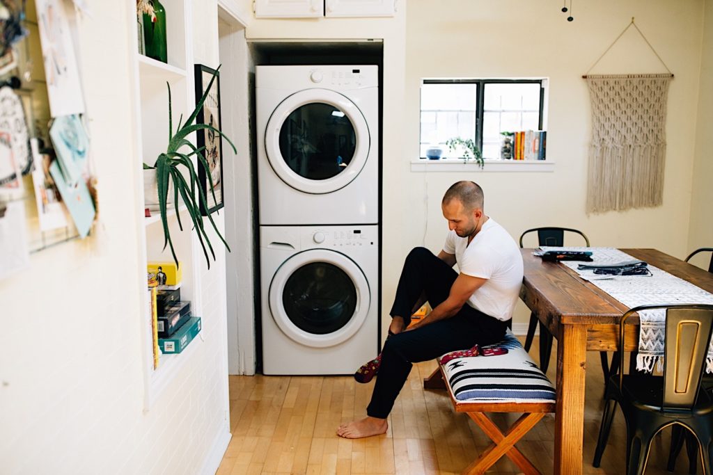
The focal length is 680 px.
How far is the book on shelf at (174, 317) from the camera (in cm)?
219.1
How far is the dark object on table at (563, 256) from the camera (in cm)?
349.4
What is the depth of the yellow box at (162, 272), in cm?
224.2
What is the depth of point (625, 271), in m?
3.135
